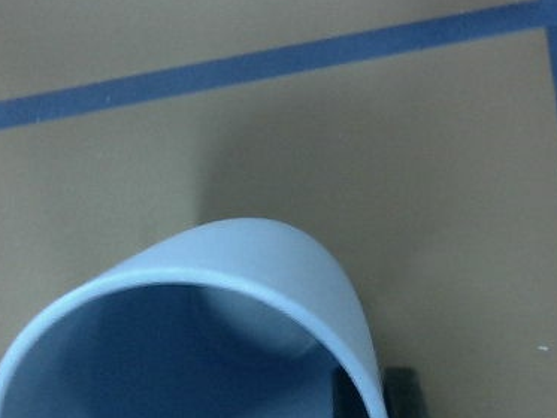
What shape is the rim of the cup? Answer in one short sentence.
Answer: The part of the rim you can see is rounded.
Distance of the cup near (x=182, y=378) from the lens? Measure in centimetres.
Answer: 21.8 cm
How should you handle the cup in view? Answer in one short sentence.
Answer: Grip its wall gently so you don't squash it or knock it over.
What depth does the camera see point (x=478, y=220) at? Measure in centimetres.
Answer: 25.0 cm
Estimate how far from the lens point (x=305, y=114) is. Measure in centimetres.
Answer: 24.9 cm
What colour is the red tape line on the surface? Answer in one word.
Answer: Blue.
